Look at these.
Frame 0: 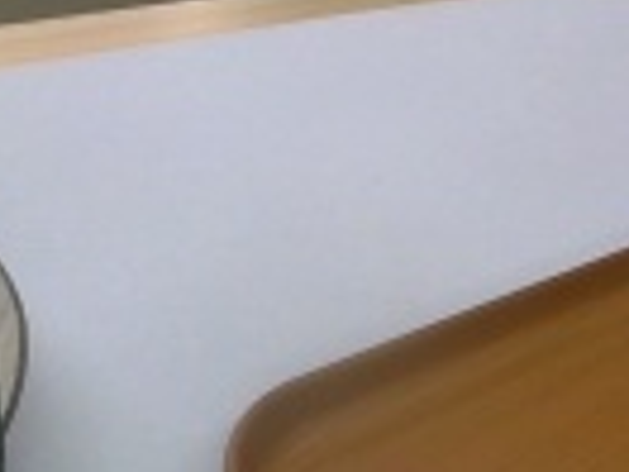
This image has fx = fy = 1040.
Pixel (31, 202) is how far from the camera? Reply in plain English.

Pixel (31, 202) lies at roughly 33.2cm from the camera.

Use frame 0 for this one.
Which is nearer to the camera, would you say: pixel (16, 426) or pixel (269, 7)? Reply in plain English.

For pixel (16, 426) versus pixel (269, 7), closer to the camera is pixel (16, 426).

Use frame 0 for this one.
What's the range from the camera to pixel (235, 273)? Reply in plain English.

The scene depth at pixel (235, 273) is 30.6cm.

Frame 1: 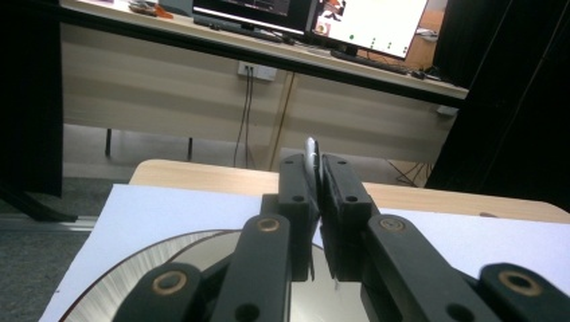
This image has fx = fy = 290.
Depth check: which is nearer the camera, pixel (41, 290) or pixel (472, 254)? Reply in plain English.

From the camera's viewpoint, the closer of pixel (41, 290) and pixel (472, 254) is pixel (472, 254).

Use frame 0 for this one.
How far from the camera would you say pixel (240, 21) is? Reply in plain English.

The z-distance from the camera to pixel (240, 21) is 55.4cm.

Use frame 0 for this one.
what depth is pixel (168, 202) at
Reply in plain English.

The distance between the lens and pixel (168, 202) is 33.9cm.

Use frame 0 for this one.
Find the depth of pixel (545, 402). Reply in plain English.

The distance between the lens and pixel (545, 402) is 26.1cm.

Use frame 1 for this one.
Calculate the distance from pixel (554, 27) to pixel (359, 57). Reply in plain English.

Pixel (359, 57) lies at a distance from pixel (554, 27) of about 84.7cm.

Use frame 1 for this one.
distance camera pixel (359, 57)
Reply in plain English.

The camera sees pixel (359, 57) at a depth of 170.6cm.

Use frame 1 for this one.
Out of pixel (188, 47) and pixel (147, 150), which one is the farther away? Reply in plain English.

As for pixel (188, 47) and pixel (147, 150), the farther away is pixel (147, 150).

